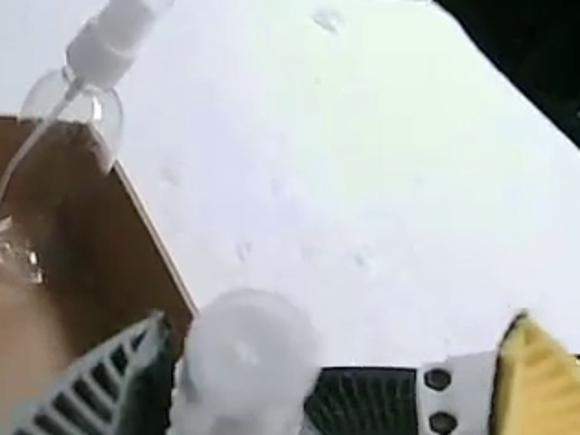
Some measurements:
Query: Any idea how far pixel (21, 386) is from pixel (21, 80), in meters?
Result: Roughly 0.206 meters in a straight line.
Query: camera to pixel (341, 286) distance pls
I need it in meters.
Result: The depth is 0.464 meters.
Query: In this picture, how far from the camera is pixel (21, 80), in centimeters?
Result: 46.3 centimeters from the camera.
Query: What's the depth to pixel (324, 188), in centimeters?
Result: Close to 52.4 centimeters.
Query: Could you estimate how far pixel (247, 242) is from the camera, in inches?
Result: Estimated at 17.9 inches.
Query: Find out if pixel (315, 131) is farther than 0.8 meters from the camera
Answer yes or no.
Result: no
